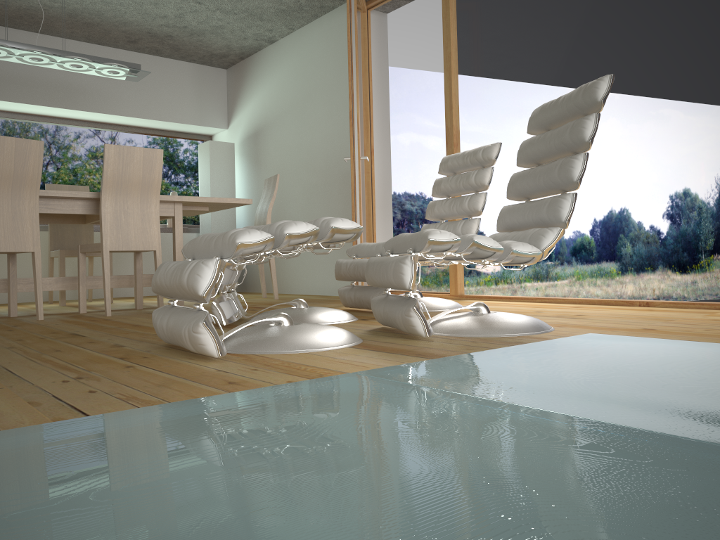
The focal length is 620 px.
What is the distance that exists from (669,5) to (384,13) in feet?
8.81

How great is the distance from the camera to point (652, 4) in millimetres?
3352

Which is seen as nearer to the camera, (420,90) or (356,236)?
(356,236)

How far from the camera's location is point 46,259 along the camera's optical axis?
18.6 ft

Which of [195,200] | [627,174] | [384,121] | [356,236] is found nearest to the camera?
[356,236]

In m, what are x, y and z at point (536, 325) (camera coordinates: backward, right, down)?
(-2.33, 0.66, 0.28)

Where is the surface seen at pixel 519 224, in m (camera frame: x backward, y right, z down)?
(-2.60, 0.67, -0.11)

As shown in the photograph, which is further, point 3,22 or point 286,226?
point 3,22

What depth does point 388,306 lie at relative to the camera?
7.87 ft

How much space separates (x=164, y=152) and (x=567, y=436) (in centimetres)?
653

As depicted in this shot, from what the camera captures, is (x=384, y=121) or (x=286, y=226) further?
(x=384, y=121)

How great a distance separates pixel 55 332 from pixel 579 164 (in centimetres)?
233

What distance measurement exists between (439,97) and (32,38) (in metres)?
15.9

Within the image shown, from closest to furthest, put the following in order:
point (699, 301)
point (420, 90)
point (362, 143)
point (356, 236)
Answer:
1. point (356, 236)
2. point (699, 301)
3. point (362, 143)
4. point (420, 90)

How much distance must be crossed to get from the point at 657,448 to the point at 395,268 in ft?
4.46

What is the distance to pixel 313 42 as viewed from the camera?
5.56 m

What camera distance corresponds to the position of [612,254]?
139 inches

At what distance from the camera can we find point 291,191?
19.3ft

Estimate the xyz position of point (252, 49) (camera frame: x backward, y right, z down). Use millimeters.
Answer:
(-6264, -1078, -2028)

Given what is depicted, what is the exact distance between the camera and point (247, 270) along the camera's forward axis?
654cm

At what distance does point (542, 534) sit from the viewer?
24.6 inches

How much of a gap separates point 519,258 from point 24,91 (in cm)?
512

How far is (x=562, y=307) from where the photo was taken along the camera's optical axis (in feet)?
11.4
